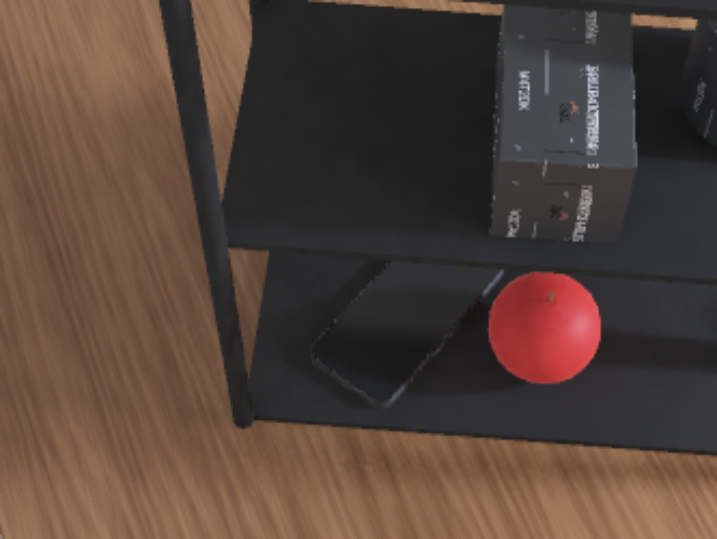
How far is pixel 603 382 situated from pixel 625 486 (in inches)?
2.84

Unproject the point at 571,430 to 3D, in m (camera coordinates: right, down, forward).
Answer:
(0.140, 0.105, 0.955)

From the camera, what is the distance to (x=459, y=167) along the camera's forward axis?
81.1 centimetres

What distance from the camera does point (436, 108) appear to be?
0.833 m

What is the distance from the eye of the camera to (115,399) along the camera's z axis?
978 mm

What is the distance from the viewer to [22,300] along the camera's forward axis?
101.9cm

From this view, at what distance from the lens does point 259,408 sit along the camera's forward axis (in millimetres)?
966

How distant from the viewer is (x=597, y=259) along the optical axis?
778 mm

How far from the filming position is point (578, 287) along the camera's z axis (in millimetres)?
942

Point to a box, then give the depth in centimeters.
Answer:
[563,126], 73.7 centimeters

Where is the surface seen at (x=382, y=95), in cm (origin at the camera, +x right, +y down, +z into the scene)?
(1.4, -10.0, 83.9)

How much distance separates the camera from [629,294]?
1009mm
